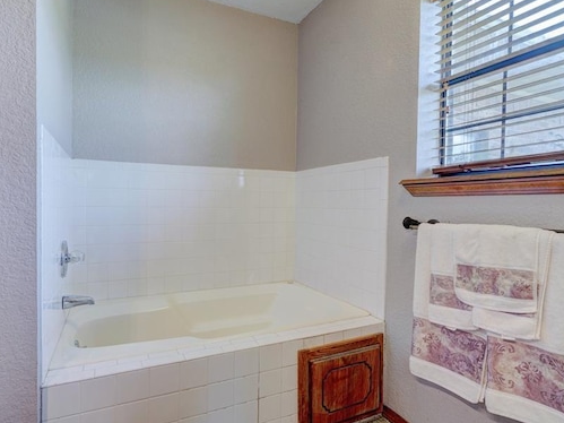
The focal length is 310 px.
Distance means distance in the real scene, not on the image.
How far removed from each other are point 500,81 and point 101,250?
2315mm

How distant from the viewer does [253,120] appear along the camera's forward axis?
8.11 ft

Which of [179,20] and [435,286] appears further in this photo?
[179,20]

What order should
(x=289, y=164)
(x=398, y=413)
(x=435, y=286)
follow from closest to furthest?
(x=435, y=286) → (x=398, y=413) → (x=289, y=164)

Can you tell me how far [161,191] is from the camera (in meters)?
2.13

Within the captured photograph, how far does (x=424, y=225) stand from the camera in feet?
5.04

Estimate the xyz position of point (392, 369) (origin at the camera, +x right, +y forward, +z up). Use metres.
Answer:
(0.60, 1.77, -0.87)

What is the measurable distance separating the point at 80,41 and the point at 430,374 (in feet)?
8.81

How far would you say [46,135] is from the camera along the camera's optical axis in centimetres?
115

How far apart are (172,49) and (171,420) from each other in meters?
2.21

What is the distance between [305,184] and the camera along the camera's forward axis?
8.30ft

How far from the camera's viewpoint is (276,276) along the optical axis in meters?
2.59

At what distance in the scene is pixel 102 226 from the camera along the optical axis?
6.43ft

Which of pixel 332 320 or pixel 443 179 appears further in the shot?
pixel 332 320

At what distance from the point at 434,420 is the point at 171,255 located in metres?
1.78

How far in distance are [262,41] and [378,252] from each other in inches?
72.0

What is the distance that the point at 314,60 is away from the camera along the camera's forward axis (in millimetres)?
2413

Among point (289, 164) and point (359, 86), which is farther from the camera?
point (289, 164)

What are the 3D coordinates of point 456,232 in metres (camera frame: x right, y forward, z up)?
(0.74, 1.40, -0.09)

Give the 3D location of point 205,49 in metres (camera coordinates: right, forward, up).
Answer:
(-0.57, 2.26, 1.19)

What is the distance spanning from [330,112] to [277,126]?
1.64 feet

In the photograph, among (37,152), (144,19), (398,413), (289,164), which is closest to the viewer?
(37,152)

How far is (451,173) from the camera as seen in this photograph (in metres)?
1.57
